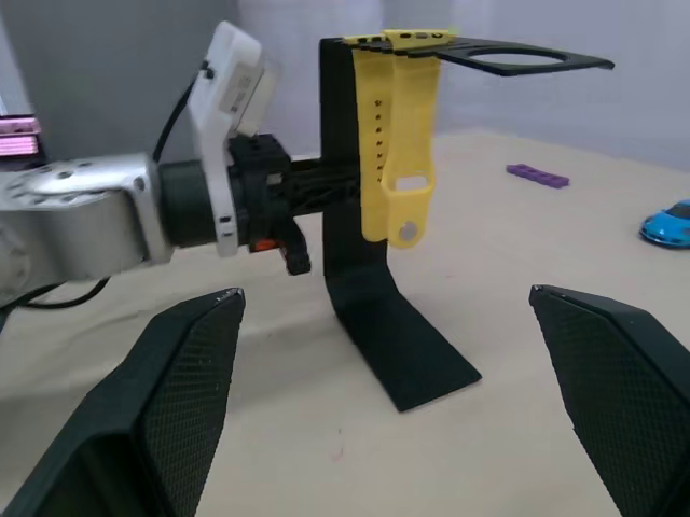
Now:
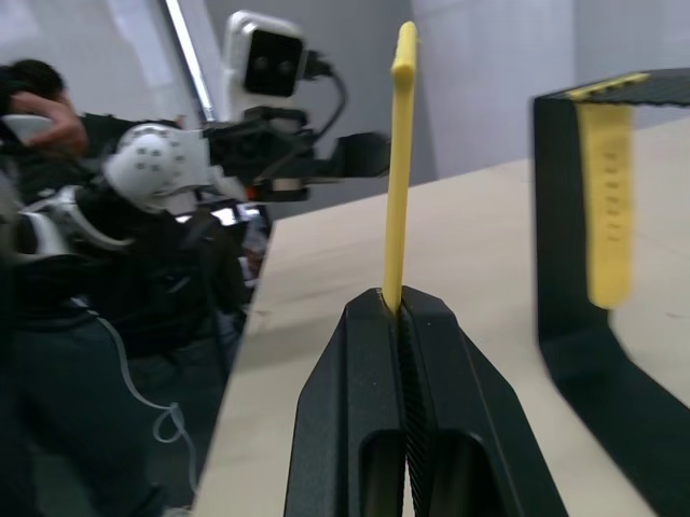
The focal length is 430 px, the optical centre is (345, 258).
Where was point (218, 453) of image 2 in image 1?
out of view
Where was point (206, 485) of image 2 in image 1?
out of view
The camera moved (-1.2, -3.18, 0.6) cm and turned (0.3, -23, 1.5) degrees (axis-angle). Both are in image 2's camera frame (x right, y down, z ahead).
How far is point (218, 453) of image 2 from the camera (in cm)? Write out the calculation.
In image 1: out of view, so can't triangulate
Depth ≈ 28.7 cm
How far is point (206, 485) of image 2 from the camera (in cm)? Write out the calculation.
In image 1: out of view, so can't triangulate
Depth ≈ 26.5 cm
